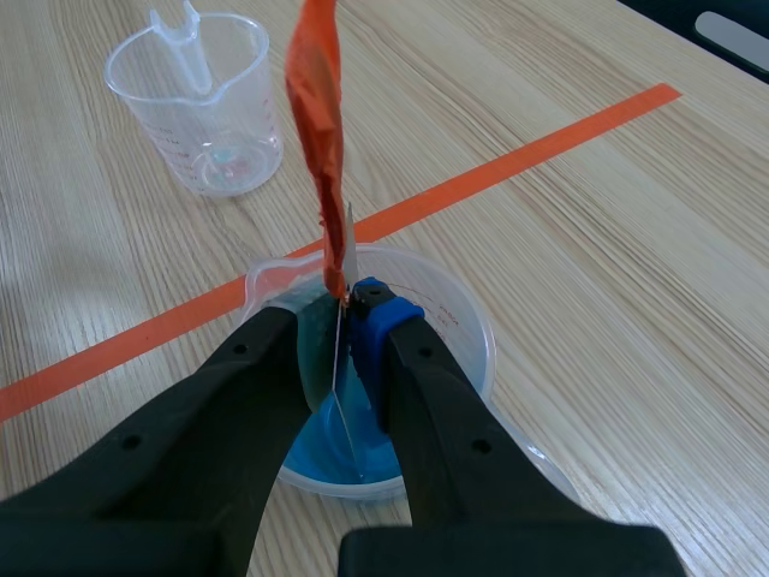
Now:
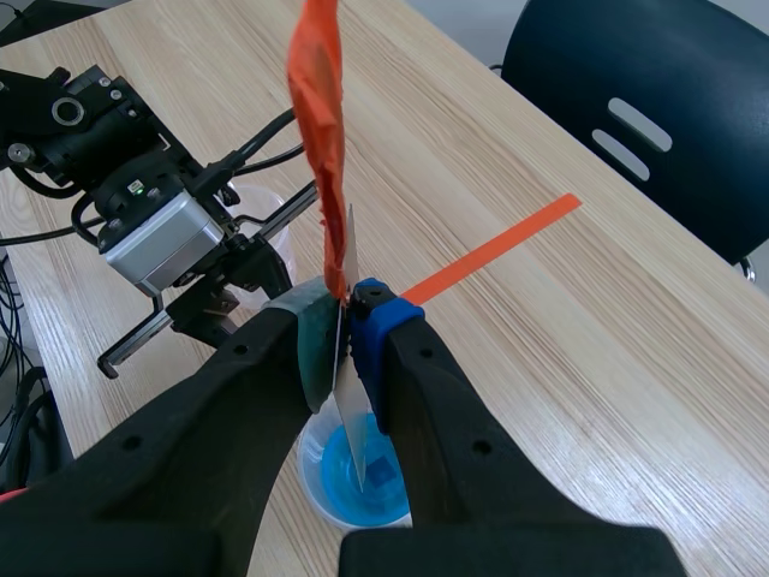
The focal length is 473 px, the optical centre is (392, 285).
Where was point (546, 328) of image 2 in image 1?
[641, 239]
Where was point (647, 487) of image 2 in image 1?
out of view
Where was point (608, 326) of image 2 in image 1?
[737, 240]
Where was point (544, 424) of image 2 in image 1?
[648, 371]
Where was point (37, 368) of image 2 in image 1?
out of view
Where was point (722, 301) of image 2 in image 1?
out of view
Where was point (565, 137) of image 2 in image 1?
[653, 27]
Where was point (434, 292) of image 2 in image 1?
[474, 189]
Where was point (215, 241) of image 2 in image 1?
moved
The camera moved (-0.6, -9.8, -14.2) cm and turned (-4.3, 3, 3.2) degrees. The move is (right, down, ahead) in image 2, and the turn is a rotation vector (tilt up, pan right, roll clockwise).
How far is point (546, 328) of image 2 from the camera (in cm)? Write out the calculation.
Match in image 1: (641, 239)
Lens distortion: small
With the camera's turn undone = (641, 239) rotated by (4.3, -3, -3.2) degrees = (609, 191)
Parallax in y = 191 - 328 = -137 px
Pixels from centre = 191 - 285 = -94 px
Depth = (focal length · move down - pixels from centre · move ahead) / parallax = (473 · (-9.8) - (-94) · (-14.2)) / (-137) = (-4635.4 - 1334.8) / (-137) = -5970.2 / (-137) = 43.6 cm
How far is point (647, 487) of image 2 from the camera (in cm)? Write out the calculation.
Match in image 1: out of view, so can't triangulate
Estimated depth ≈ 36.9 cm
